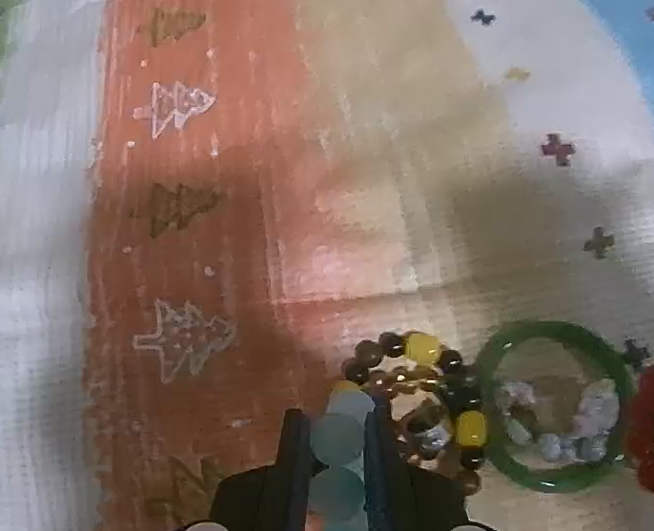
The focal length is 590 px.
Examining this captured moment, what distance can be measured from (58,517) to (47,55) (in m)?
0.26

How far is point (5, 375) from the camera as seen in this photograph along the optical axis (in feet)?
0.70

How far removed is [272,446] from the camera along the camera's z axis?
21.0cm

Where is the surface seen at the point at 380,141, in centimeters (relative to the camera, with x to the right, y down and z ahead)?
(2.6, -6.0, 27.8)

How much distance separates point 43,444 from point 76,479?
20 mm

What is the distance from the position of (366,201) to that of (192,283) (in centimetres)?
8.5

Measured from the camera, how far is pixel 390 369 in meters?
0.23

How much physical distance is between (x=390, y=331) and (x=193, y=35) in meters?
0.20

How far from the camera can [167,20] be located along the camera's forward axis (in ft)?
1.05

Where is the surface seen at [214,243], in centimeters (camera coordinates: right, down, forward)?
(-4.8, -0.9, 24.7)

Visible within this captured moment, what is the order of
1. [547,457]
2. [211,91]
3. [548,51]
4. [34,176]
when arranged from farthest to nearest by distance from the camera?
[548,51] → [211,91] → [34,176] → [547,457]

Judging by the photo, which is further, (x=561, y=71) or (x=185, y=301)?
(x=561, y=71)

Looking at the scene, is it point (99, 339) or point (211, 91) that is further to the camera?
point (211, 91)

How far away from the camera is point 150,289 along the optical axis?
0.24 m

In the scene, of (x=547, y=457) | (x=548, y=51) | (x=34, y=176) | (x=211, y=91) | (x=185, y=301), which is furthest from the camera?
(x=548, y=51)

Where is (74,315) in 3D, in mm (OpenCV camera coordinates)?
(-105, 20, 228)

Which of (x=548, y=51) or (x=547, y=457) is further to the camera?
(x=548, y=51)

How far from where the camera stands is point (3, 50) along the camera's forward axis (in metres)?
0.31

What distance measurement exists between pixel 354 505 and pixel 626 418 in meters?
0.15

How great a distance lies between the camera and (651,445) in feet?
0.53

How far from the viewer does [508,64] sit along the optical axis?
0.31 m

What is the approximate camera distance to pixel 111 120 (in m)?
0.28
